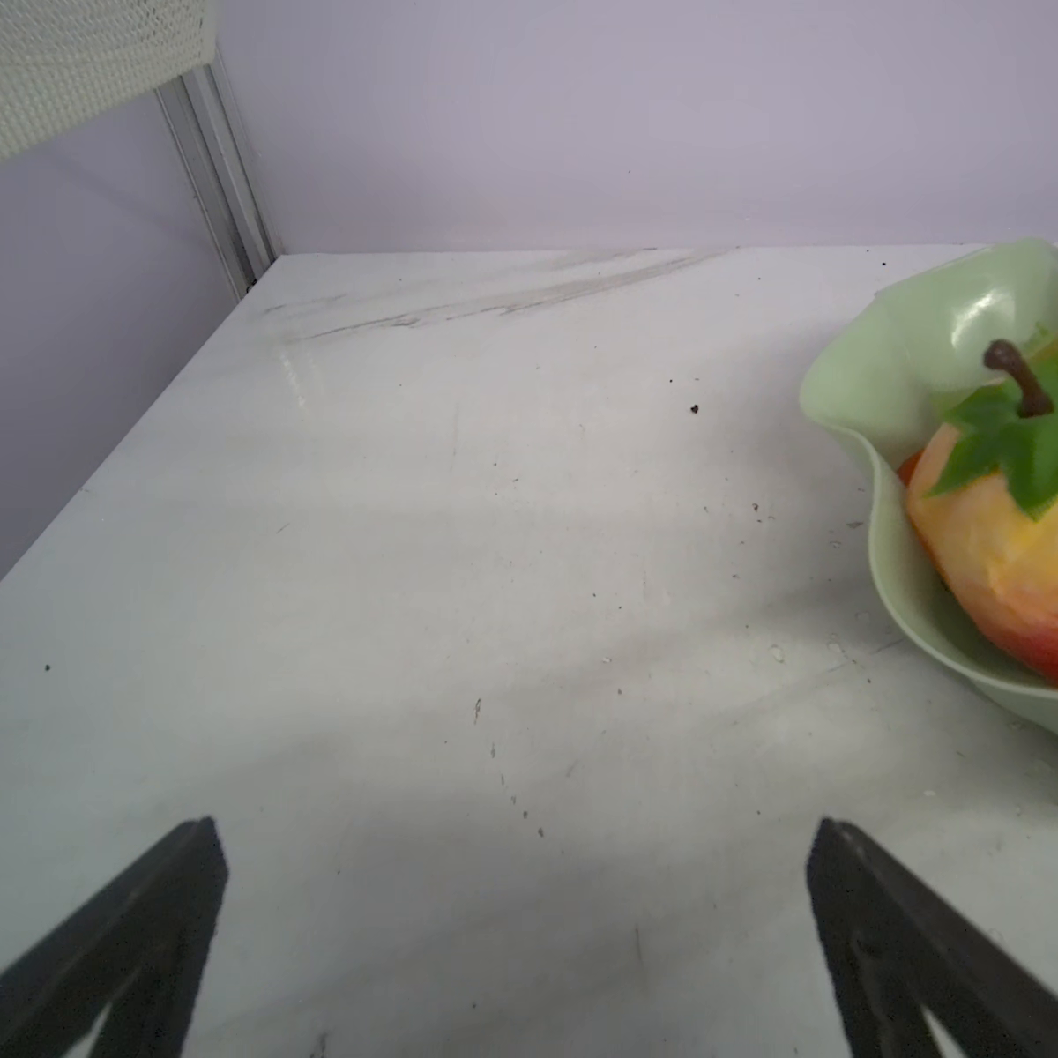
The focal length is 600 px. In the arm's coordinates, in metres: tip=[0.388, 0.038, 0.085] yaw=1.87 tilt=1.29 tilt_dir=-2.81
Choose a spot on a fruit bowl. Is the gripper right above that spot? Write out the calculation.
Fruit bowl: pixel (909, 354)
Going straight down, the gripper lands at: (545, 978)
Error right in the picture ≈ 0.137 m
Error up in the picture ≈ 0.155 m
Picture right, in the arm's axes = (cos(yaw), sin(yaw)) = (cos(1.87), sin(1.87)) = (-0.295, 0.956)
Picture up, in the arm's axes = (-sin(yaw), cos(yaw)) = (-0.956, -0.295)
Move = error right × picture right + error up × picture up = 0.137 × (-0.295, 0.956) + 0.155 × (-0.956, -0.295) = (-0.189, 0.085) m
Goal = tip + move = (0.388, 0.038) + (-0.189, 0.085) = (0.199, 0.123) m
Length of the move = √((-0.189)² + 0.085²) = 0.207 m
Lined up (within 0.02 m)? 0.207 ≥ 0.02, so no
